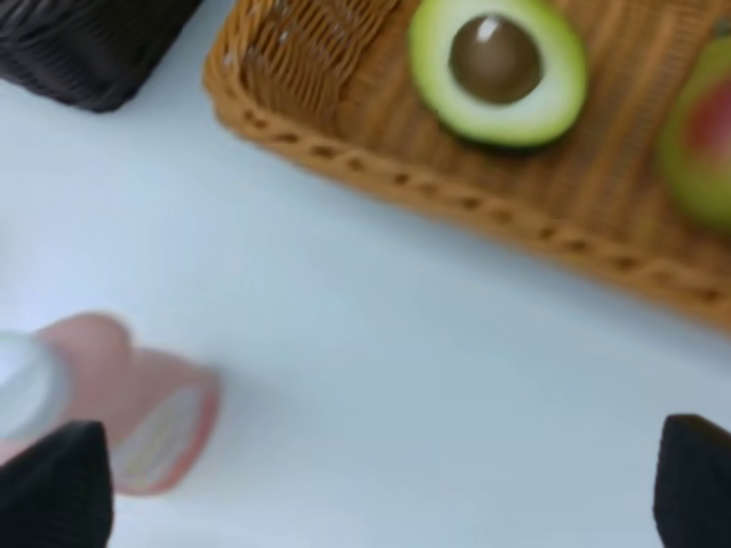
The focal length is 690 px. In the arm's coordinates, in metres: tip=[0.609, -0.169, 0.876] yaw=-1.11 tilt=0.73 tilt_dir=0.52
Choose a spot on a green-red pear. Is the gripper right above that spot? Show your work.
Green-red pear: at (699, 137)
Spot straight below the gripper: (396, 491)
Error right in the picture: about 0.105 m
Error up in the picture: about 0.113 m
Picture right, in the arm's axes = (cos(yaw), sin(yaw)) = (cos(-1.11), sin(-1.11)) = (0.445, -0.896)
Picture up, in the arm's axes = (-sin(yaw), cos(yaw)) = (0.896, 0.445)
Move = error right * picture right + error up * picture up = 0.105 * (0.445, -0.896) + 0.113 * (0.896, 0.445) = (0.148, -0.044) m
New position = tip + move = (0.609, -0.169) + (0.148, -0.044) = (0.757, -0.213) m
Distance to move = sqrt(0.148^2 + (-0.044)^2) = 0.154 m
Lined up (within 0.02 m)? 0.154 >= 0.02, so no
